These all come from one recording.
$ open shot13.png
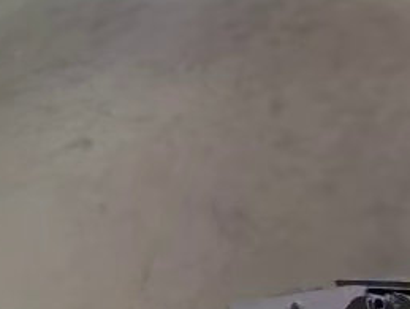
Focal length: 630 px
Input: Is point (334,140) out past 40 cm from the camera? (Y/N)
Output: N
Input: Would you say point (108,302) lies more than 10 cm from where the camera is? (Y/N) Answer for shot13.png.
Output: Y
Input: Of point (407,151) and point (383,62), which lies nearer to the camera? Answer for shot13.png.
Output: point (407,151)
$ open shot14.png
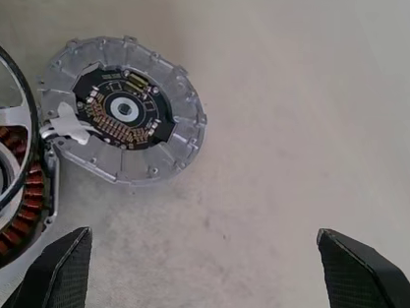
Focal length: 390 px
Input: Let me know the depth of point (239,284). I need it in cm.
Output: approx. 21.9 cm
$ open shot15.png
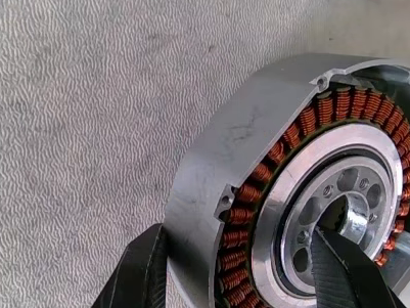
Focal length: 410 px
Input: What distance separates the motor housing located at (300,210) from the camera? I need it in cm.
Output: approx. 9.7 cm
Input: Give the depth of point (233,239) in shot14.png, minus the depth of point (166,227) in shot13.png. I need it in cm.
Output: 3.2 cm
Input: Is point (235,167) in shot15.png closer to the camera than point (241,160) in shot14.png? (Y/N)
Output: Y
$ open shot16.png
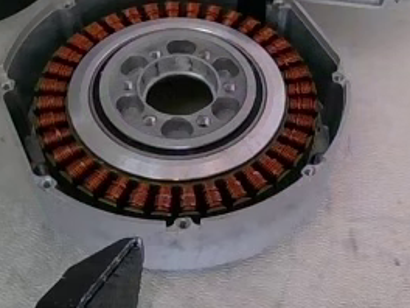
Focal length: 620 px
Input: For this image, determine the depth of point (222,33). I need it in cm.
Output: approx. 17.9 cm
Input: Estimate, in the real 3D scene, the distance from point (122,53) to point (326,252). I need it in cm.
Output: approx. 7.9 cm
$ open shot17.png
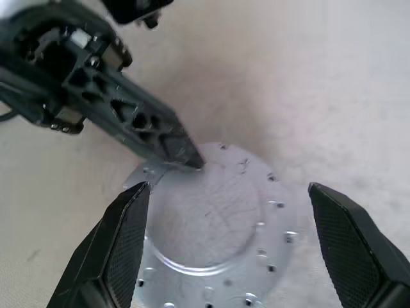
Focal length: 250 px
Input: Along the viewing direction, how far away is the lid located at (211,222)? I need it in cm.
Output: approx. 11.2 cm
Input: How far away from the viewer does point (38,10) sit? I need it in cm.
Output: approx. 9.4 cm
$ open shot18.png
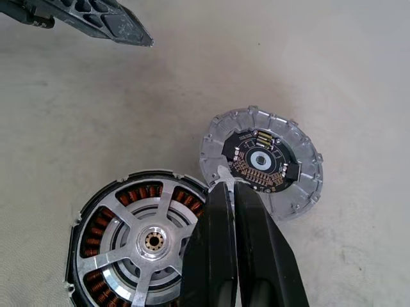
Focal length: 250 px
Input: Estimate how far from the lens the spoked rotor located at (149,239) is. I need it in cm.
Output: approx. 13.1 cm
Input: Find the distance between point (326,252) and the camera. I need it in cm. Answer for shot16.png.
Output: approx. 16.7 cm
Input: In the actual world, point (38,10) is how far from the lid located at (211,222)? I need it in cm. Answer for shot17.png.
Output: approx. 10.8 cm
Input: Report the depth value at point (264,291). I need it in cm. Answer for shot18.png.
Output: approx. 6.0 cm
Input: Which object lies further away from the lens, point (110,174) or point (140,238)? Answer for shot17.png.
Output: point (110,174)
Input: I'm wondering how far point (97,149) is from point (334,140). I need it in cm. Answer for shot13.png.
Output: approx. 9.2 cm
